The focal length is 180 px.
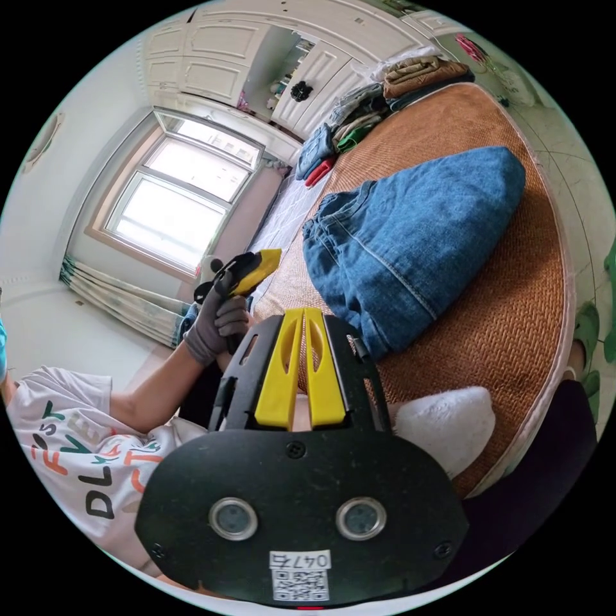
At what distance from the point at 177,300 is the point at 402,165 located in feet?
7.631

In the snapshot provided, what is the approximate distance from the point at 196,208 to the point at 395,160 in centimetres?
265.8

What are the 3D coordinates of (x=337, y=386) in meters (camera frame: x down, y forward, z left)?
(0.030, 0.071, -0.011)

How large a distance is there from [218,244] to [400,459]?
248.2 centimetres

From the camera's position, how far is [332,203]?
0.359 meters

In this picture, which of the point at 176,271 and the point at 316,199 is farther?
the point at 176,271

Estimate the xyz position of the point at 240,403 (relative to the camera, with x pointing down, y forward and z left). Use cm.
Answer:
(3.4, 6.3, 2.8)

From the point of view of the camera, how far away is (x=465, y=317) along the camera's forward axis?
0.399 feet

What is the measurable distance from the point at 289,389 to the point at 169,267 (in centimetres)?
252.0

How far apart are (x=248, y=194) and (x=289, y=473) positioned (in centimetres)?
264.0

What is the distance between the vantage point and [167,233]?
1.855 meters

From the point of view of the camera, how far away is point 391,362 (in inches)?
6.75

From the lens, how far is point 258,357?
0.270 ft

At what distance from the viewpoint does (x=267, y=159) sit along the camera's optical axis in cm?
176.7

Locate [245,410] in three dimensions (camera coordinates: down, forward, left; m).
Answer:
(0.036, 0.061, 0.025)

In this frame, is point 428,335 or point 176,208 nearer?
point 428,335

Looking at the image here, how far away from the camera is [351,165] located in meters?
0.505

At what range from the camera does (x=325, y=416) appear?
0.061 metres

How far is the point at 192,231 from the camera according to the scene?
78.50 inches

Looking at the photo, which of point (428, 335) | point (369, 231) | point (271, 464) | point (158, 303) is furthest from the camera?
point (158, 303)

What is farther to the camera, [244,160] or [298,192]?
[244,160]

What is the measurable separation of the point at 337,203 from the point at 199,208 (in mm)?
2559

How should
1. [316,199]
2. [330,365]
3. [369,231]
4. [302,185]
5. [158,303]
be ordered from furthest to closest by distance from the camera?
[158,303]
[302,185]
[316,199]
[369,231]
[330,365]
